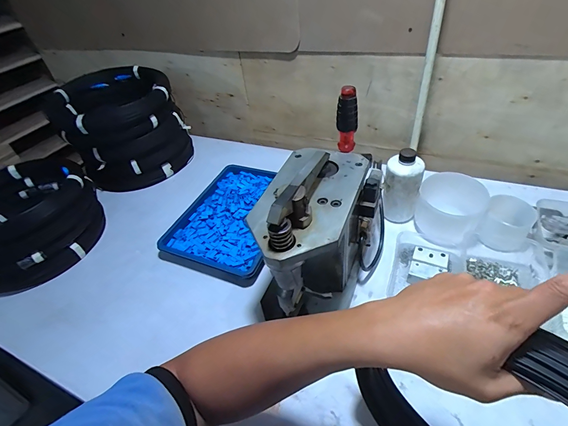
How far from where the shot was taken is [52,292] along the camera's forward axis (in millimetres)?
650

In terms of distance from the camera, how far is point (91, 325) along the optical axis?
60.6 cm

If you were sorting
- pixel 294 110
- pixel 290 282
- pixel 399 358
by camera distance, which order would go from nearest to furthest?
pixel 399 358, pixel 290 282, pixel 294 110

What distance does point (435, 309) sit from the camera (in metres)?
0.25

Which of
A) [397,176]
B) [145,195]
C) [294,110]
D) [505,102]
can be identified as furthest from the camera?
[294,110]

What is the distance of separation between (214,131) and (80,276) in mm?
666

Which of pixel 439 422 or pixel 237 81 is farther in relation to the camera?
pixel 237 81

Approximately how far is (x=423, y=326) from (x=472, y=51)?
70.2 cm

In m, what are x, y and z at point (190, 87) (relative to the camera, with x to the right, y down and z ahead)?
(-0.307, -0.412, 1.033)

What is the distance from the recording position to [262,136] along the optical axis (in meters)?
1.14

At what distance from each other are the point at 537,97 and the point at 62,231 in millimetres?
1066

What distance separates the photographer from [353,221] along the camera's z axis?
0.55 m

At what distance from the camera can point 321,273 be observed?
54.5 centimetres

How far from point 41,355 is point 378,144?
947 mm

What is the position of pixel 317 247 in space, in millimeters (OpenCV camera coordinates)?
(41, 43, 392)

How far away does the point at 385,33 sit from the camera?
0.75 metres

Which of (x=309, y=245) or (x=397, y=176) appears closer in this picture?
(x=309, y=245)

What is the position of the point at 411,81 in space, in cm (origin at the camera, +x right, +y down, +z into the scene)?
(31.3, -32.2, 77.5)

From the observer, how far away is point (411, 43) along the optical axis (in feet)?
2.51

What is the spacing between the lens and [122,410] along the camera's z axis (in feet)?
0.91

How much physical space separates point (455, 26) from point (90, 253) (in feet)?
3.06

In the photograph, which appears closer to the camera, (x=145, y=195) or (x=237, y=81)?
(x=145, y=195)

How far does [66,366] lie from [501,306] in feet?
2.22
